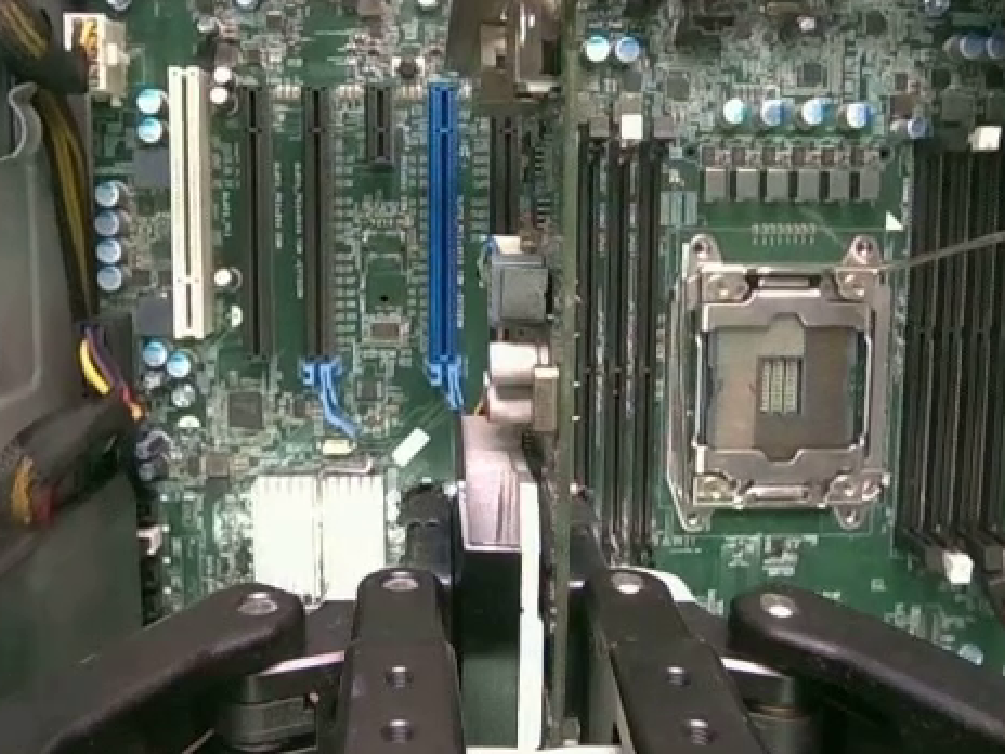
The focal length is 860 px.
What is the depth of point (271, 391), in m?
0.288
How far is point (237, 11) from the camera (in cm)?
27.8
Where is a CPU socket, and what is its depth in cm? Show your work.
Position in the image: (778, 345)
Edges: (778, 265), (778, 508)
Size in the image = 508 - 265 = 243 px
Real size: about 8.4 cm
Distance = focal length * real size / size in the image = 860 * 8.4 / 243 = 29.7 cm
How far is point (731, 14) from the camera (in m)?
0.271
